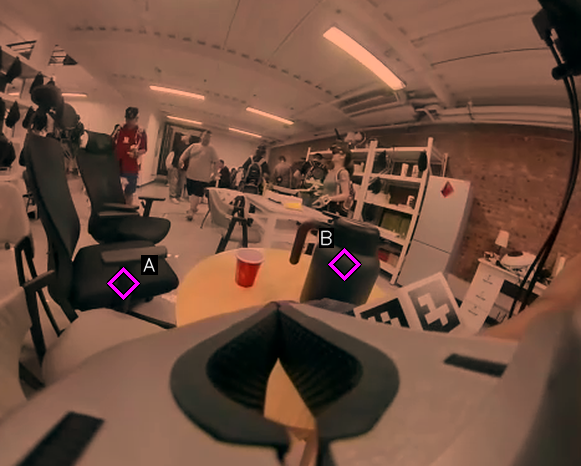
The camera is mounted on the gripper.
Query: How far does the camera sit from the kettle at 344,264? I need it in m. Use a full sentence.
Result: From the lens, the kettle at 344,264 is about 0.3 meters away.
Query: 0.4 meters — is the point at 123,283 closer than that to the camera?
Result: no
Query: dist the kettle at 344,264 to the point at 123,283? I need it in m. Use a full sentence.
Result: Between the kettle at 344,264 and the point at 123,283, the distance is 0.8 meters.
